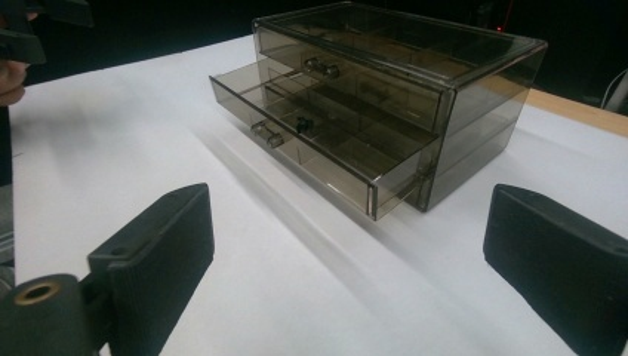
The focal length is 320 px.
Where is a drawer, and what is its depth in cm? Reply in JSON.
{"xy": [356, 144], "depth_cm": 27.4}
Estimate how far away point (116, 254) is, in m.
0.061
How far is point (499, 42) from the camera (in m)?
0.263
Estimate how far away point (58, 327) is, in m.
0.047
